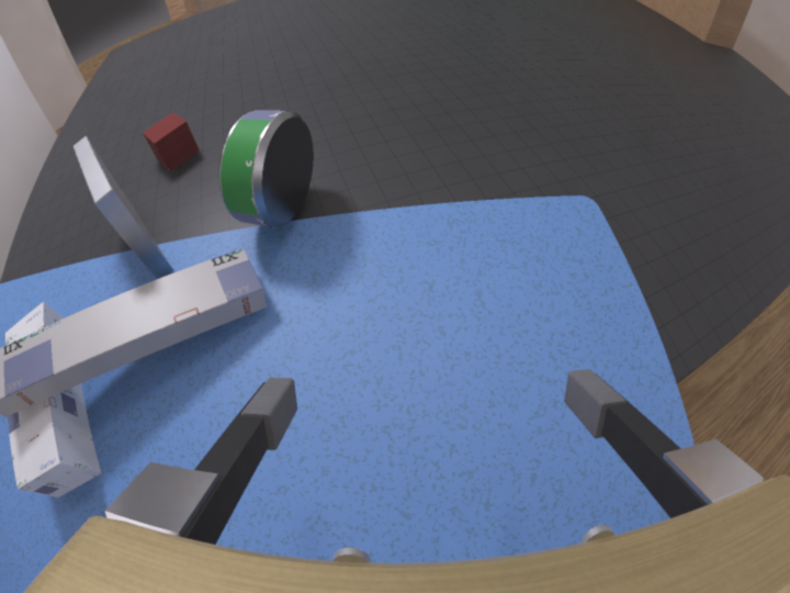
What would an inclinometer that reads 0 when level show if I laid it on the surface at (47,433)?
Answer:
about 1 degree
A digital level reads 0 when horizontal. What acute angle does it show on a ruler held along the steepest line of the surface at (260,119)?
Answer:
about 5 degrees
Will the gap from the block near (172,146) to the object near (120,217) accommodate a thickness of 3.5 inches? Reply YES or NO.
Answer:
NO
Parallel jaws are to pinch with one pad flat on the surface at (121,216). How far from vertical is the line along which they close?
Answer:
about 90 degrees
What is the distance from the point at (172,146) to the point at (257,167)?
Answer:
about 7.3 inches
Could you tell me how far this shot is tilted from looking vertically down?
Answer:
about 30 degrees
